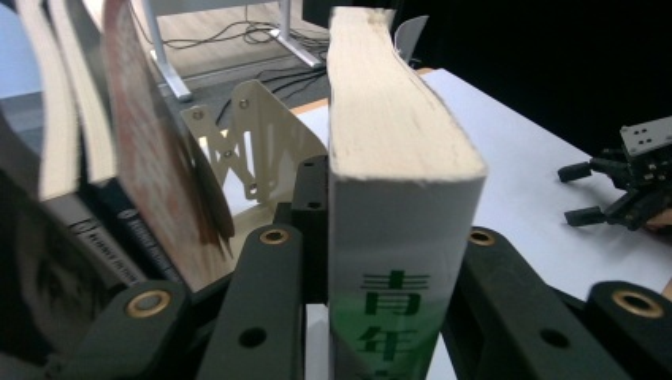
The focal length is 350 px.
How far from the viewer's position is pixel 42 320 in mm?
177

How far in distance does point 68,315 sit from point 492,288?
238 mm

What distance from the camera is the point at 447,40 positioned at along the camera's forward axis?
65.08 inches

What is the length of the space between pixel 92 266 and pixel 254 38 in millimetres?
2237

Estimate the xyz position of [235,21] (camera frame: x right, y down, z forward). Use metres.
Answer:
(-0.688, -1.160, 2.355)

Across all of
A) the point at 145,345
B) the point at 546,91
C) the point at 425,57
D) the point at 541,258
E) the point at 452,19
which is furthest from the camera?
the point at 425,57

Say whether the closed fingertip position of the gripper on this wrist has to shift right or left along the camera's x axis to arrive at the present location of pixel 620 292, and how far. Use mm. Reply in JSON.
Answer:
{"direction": "right", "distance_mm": 41}

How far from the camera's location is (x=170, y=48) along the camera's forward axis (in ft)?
6.589

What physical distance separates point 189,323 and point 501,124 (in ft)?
2.169

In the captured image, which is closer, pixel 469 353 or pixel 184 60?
pixel 469 353

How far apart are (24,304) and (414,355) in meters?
0.197

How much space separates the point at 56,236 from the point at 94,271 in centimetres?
4.3

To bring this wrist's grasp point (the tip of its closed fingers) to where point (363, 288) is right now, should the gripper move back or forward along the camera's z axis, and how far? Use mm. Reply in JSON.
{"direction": "back", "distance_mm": 53}

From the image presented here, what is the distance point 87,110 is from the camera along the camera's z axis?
0.364ft

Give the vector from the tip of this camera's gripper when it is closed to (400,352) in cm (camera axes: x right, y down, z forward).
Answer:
(0.4, 2.5, -4.4)

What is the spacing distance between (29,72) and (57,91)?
1.776 metres

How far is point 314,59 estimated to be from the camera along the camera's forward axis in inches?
81.72

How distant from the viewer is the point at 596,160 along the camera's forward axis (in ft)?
1.623

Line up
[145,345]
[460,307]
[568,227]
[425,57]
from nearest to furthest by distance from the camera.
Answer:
[145,345], [460,307], [568,227], [425,57]

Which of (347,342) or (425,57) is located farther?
(425,57)

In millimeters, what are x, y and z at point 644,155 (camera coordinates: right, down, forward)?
(372, -40, 410)

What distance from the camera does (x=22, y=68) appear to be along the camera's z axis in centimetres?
137.6

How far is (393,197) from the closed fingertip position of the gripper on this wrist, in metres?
0.063

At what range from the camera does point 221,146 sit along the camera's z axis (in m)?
0.340

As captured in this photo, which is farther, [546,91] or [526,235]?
[546,91]

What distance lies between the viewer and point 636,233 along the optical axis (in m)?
0.469

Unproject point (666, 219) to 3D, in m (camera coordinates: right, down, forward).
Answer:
(0.416, 0.038, 0.429)
